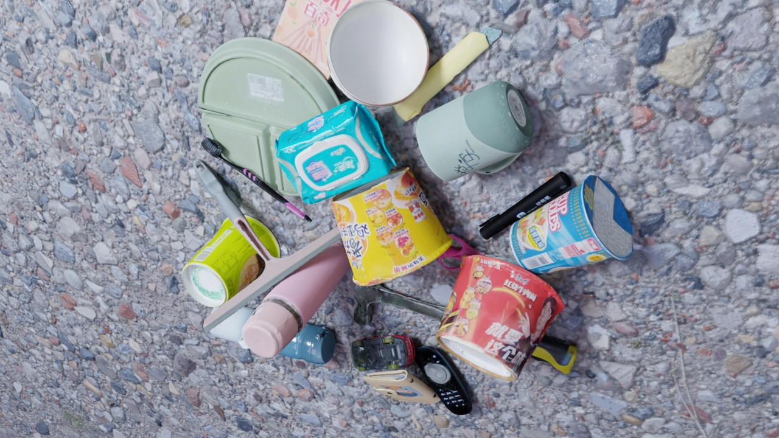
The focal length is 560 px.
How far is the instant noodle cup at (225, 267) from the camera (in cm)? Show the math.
Opposite edges: (191, 297), (264, 225)
True size ≈ 15.6 cm
Apparent size = √((264 - 191)² + (297 - 225)²) = 103 px
Distance from the camera = focal length · true size / apparent size = 560 · 15.6 / 103 = 84.8 cm
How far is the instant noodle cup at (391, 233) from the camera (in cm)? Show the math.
Opposite edges: (353, 281), (452, 238)
True size ≈ 13.5 cm
Apparent size = √((452 - 353)² + (281 - 238)²) = 108 px
Distance from the camera = focal length · true size / apparent size = 560 · 13.5 / 108 = 70.0 cm
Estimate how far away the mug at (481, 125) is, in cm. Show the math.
Opposite edges: (423, 159), (528, 110)
True size ≈ 13.0 cm
Apparent size = √((528 - 423)² + (159 - 110)²) = 116 px
Distance from the camera = focal length · true size / apparent size = 560 · 13.0 / 116 = 62.8 cm
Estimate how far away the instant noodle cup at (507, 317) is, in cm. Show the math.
Opposite edges: (461, 260), (554, 318)
True size ≈ 13.4 cm
Apparent size = √((554 - 461)² + (318 - 260)²) = 110 px
Distance from the camera = focal length · true size / apparent size = 560 · 13.4 / 110 = 68.2 cm
